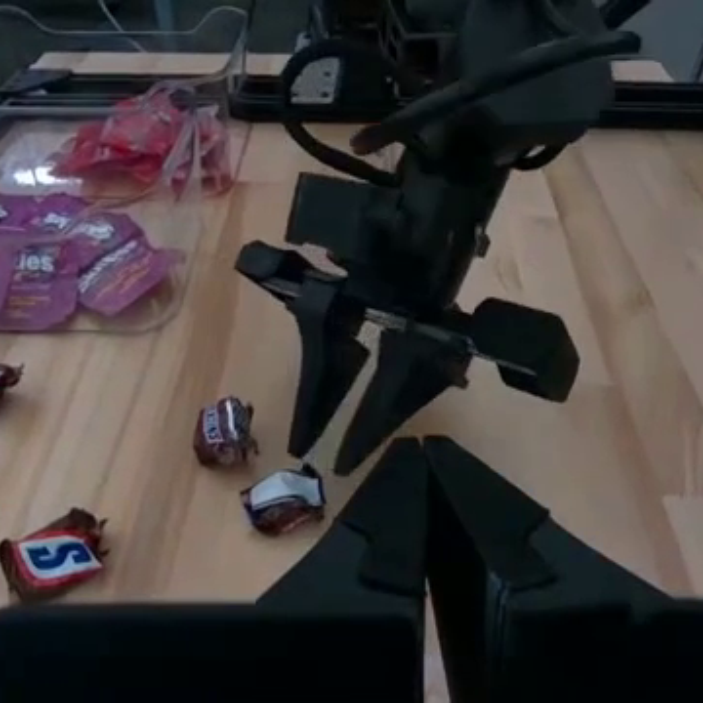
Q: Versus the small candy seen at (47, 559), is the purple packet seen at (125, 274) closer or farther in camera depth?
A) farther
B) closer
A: A) farther
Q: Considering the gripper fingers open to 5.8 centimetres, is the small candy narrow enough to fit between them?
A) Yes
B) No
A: A) Yes
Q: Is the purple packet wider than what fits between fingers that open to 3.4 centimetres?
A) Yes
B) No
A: A) Yes
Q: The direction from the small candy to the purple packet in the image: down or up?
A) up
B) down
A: A) up
